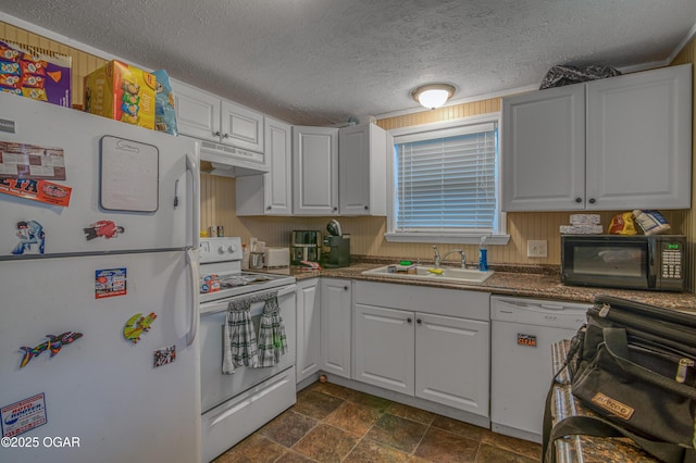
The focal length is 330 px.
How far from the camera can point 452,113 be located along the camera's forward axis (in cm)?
271

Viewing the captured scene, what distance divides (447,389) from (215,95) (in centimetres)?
266

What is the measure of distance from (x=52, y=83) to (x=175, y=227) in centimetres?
68

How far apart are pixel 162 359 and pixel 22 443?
445 mm

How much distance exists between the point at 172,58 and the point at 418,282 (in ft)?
6.85

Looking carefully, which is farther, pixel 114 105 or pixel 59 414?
pixel 114 105

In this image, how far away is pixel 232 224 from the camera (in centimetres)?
276

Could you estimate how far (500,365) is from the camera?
1.93m

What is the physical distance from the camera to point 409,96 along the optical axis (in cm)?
258

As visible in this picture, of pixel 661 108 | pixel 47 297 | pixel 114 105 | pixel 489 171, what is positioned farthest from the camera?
pixel 489 171

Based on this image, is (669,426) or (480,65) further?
(480,65)

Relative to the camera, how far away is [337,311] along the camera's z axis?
8.30 feet

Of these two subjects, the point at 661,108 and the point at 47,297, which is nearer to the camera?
the point at 47,297

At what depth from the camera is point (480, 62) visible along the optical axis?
2043mm

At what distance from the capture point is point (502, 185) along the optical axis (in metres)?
2.24

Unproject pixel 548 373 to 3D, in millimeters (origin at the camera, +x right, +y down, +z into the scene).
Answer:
(1111, 786, 1807)

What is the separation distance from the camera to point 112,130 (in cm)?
123

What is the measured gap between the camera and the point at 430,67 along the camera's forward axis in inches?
83.2

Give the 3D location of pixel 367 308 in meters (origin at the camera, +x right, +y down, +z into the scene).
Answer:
(0.14, 0.56, 2.39)

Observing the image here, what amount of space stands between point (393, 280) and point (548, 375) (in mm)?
1032

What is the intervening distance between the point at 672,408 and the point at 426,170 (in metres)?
2.47

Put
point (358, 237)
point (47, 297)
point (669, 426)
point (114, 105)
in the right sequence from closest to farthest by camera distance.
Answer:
point (669, 426) < point (47, 297) < point (114, 105) < point (358, 237)

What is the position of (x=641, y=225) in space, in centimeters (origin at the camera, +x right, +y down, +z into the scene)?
(168, -3, 187)
